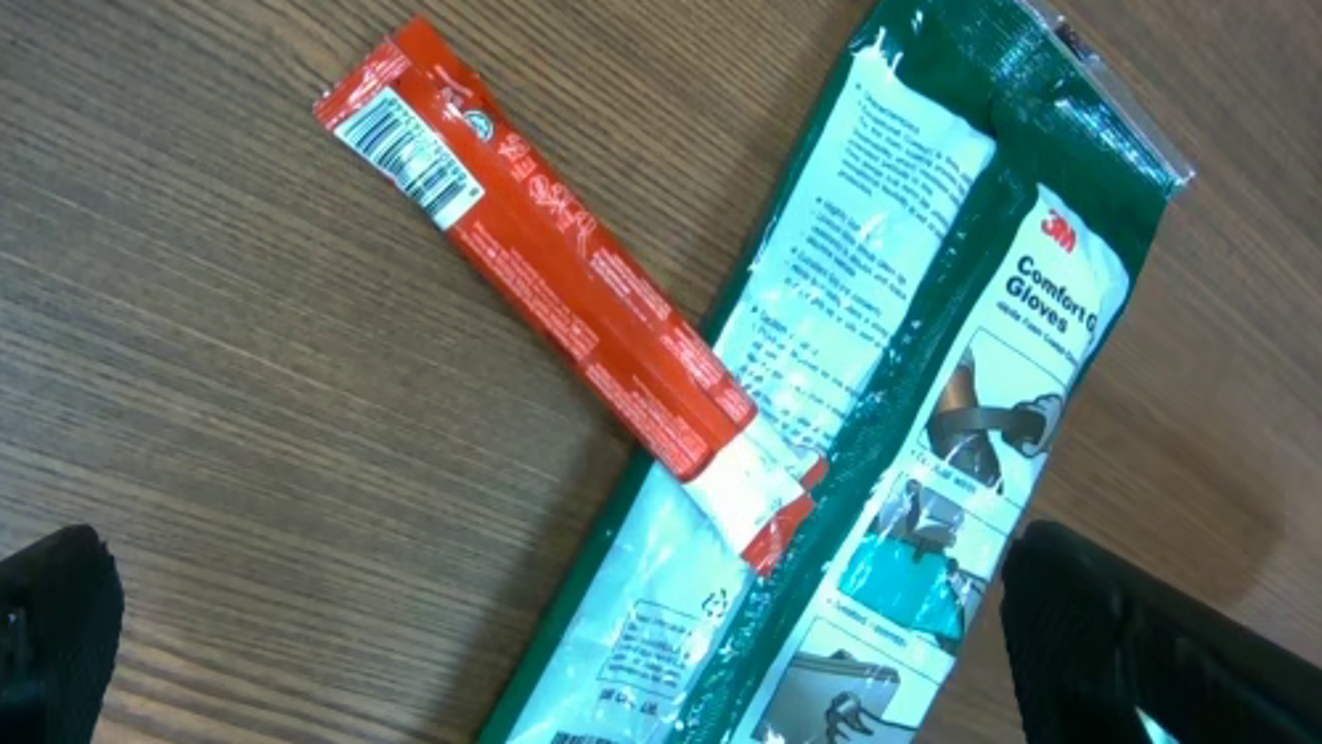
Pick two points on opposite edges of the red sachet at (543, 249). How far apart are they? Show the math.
Actual size ~ 16.2 cm
Endpoints: (363, 62), (804, 520)
Size in the image = sqrt((804 - 363)**2 + (520 - 62)**2) = 636 px
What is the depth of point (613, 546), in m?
0.216
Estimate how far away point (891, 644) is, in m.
0.243
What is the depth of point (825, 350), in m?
0.230
